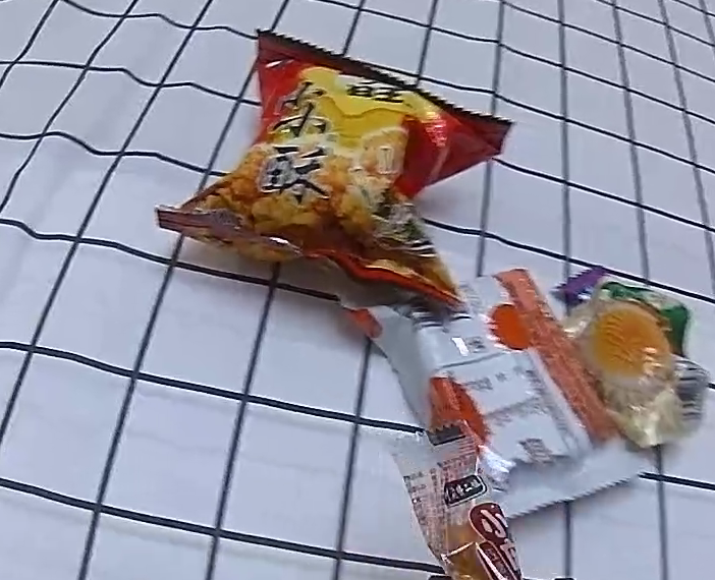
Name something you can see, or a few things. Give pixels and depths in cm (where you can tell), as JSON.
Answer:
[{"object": "jelly packet", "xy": [637, 356], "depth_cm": 25.2}, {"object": "small clear snack packet", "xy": [483, 559]}, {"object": "white-orange packet", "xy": [508, 385], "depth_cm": 23.8}, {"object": "red chips bag", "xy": [325, 174], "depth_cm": 23.9}]

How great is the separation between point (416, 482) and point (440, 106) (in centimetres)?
15.3

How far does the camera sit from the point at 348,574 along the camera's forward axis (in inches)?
8.70

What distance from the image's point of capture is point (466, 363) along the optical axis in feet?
0.784

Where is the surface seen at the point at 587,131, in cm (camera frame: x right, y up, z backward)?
(11.3, 8.3, -37.0)

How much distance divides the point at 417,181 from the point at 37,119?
0.169 meters

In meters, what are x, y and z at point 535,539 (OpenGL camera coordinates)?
(0.058, -0.083, -0.238)

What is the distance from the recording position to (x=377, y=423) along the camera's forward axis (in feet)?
0.832

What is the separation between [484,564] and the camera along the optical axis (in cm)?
14.9

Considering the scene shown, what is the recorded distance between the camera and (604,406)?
0.811 ft

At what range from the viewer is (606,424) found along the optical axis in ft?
0.793

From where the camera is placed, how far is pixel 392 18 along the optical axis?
1.288 feet

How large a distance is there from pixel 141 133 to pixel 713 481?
0.891 ft

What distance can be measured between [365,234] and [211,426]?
0.078 m

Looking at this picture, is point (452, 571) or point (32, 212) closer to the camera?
point (452, 571)

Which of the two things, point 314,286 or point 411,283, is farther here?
point 314,286

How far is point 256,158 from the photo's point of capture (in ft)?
0.809

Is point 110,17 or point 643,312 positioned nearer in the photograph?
point 643,312
